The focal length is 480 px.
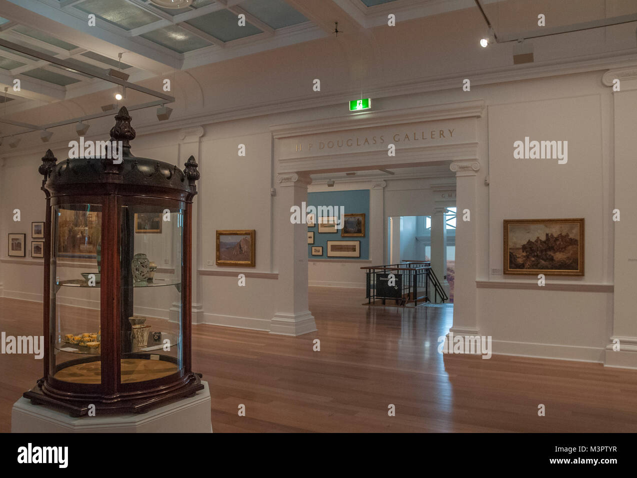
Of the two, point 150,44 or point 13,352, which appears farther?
point 150,44

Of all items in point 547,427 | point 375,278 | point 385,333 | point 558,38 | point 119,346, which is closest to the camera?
point 119,346

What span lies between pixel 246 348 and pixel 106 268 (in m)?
5.22

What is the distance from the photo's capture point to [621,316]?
701 centimetres

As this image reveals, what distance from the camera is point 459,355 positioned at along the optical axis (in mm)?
7697

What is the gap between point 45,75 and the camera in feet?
38.1

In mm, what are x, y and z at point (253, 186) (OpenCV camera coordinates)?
(-1403, -1128, 10231)

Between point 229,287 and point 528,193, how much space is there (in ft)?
20.7

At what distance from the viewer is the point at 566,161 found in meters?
7.46

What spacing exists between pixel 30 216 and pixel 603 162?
15.2m

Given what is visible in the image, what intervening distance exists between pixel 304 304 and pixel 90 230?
672 centimetres

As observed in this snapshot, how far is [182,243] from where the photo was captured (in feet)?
12.4

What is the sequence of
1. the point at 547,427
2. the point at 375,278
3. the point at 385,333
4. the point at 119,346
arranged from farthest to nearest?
the point at 375,278 → the point at 385,333 → the point at 547,427 → the point at 119,346

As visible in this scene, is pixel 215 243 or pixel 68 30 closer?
pixel 68 30

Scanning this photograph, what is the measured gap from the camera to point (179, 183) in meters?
3.65

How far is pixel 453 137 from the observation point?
821cm

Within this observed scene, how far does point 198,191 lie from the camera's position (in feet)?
36.7

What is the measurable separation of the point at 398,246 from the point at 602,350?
556 inches

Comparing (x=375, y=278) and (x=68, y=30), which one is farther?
(x=375, y=278)

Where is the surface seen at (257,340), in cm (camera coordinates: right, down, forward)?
(-114, 190, 895)

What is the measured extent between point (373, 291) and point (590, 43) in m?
9.49

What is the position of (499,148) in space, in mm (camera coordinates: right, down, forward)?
(2991, -1487, 7891)

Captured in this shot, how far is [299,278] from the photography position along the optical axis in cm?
970
